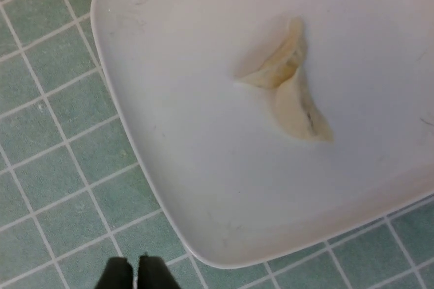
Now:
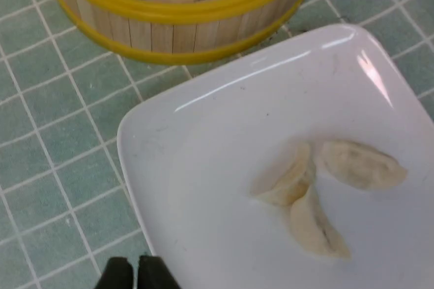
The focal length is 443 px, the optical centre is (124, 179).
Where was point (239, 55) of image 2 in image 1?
out of view
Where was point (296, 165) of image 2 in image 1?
[285, 43]
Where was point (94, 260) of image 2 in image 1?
[70, 148]
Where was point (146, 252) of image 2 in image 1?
[123, 139]
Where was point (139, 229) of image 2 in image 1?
[117, 117]
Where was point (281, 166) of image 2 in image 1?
[269, 45]
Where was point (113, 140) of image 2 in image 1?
[87, 15]
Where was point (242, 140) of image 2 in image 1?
[229, 15]
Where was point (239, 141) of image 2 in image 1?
[226, 16]
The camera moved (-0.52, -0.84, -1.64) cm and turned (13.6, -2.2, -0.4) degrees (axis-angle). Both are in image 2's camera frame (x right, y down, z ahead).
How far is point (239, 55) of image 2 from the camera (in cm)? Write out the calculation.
Same point in image 1: out of view, so can't triangulate
Depth by eye ≈ 38.5 cm
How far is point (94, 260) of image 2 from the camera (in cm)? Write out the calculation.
Same point in image 1: (70, 148)
Lens distortion: small
Corrected for the turn = (70, 148) rotated by (-13.6, 2.2, 0.4) degrees = (87, 254)
Parallax in x = 87 - 94 = -7 px, too small to triangulate
Depth by eye ≈ 35.5 cm
